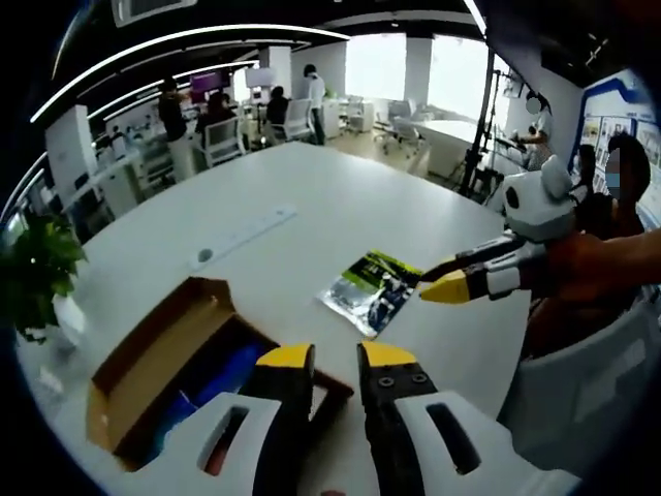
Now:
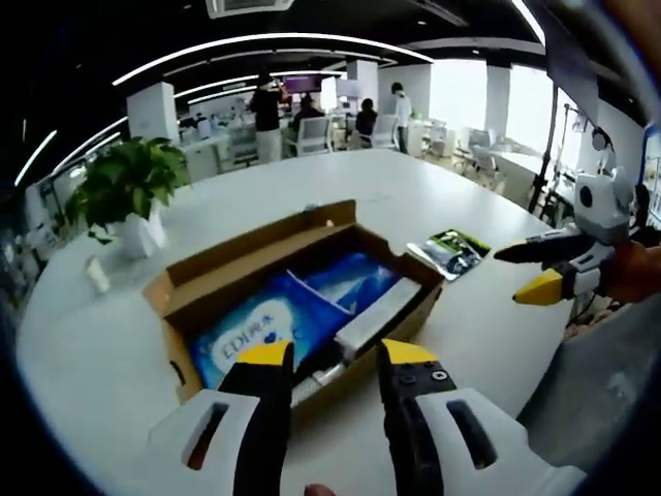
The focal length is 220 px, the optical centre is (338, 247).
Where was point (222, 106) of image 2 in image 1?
[137, 117]
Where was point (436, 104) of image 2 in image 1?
[352, 81]
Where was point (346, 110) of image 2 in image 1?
[257, 100]
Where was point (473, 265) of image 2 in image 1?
[400, 303]
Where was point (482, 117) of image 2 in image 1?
[402, 88]
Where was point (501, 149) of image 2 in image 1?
[423, 118]
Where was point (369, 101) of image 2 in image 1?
[279, 89]
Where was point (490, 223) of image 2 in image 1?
[417, 226]
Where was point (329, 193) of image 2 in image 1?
[226, 226]
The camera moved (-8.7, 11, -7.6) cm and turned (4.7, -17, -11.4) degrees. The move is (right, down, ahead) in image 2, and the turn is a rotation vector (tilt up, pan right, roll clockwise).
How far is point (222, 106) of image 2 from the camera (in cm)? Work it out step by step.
Match in image 1: (137, 117)
Lens distortion: too large to triangulate
Depth by eye ≈ 460.4 cm
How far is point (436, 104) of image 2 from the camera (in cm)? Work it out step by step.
Match in image 1: (352, 81)
Lens distortion: too large to triangulate
Depth by eye ≈ 428.5 cm
